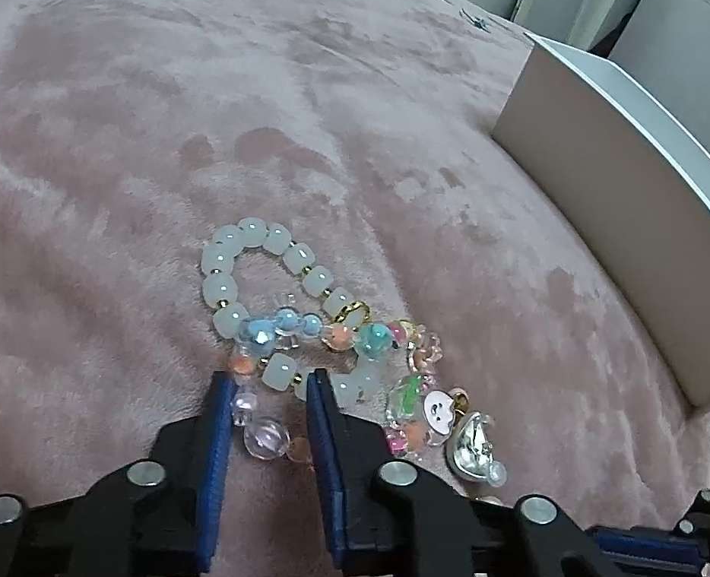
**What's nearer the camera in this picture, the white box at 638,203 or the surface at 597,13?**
The white box at 638,203

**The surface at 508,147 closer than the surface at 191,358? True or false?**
False

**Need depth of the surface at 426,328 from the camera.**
Roughly 7.0 inches

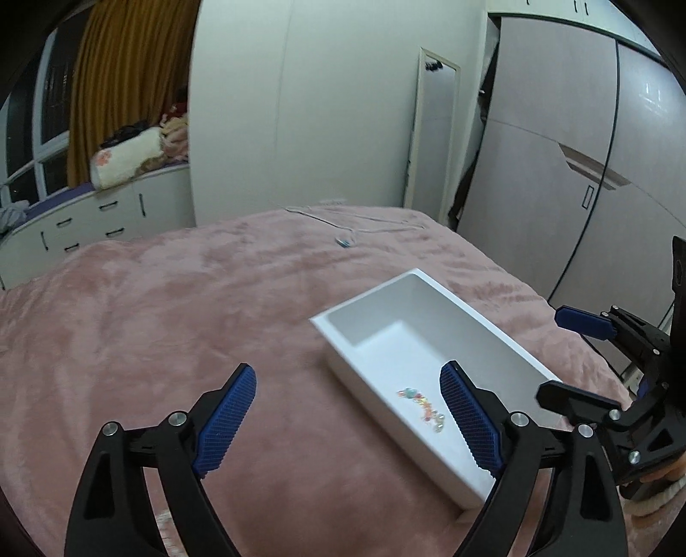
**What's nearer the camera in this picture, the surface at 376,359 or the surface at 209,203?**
The surface at 376,359

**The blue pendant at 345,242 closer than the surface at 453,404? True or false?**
False

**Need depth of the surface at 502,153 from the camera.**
Roughly 52.1 inches

